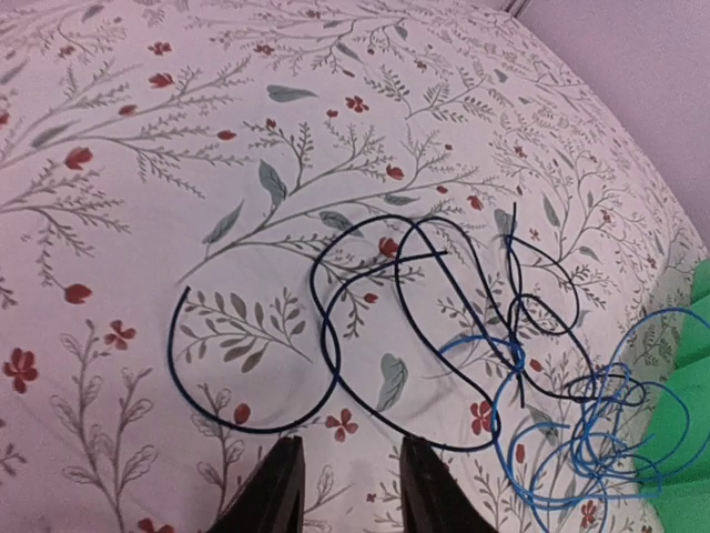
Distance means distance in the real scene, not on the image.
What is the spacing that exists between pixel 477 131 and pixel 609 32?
0.480 metres

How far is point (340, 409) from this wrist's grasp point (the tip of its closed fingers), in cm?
4.7

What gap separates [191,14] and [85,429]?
287 millimetres

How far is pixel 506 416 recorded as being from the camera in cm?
16.2

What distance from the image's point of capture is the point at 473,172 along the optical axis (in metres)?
0.242

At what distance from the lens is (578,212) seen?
0.272 meters

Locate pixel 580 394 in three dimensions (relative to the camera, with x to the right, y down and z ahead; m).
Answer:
(0.133, 0.077, 0.183)

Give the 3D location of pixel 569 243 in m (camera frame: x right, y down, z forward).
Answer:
(0.159, -0.013, 0.246)

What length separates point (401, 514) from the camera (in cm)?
12.6

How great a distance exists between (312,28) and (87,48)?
0.178 m

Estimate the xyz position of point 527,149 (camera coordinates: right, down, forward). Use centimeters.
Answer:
(14.9, -9.5, 28.8)

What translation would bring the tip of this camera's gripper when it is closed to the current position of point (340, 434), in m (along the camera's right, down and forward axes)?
(-0.005, 0.015, 0.042)

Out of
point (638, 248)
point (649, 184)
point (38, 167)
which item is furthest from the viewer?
point (649, 184)

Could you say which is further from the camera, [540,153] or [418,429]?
[540,153]

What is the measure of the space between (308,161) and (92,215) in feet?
0.370

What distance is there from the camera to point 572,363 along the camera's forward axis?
0.631 ft

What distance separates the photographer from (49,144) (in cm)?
14.8

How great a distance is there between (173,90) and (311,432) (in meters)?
0.197

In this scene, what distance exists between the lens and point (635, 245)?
28.9 cm

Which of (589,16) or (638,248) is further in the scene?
(589,16)

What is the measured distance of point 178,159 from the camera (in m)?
0.170

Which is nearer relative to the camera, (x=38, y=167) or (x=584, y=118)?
(x=38, y=167)

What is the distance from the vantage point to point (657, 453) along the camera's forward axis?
0.519 feet

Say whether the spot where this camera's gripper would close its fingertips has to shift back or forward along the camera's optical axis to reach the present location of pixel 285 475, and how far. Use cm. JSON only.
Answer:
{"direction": "back", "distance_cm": 1.9}

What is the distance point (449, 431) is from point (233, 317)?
0.340 ft

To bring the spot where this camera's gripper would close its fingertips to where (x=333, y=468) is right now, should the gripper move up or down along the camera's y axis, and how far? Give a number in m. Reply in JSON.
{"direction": "down", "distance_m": 0.026}

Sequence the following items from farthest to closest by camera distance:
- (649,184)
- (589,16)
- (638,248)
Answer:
(589,16)
(649,184)
(638,248)
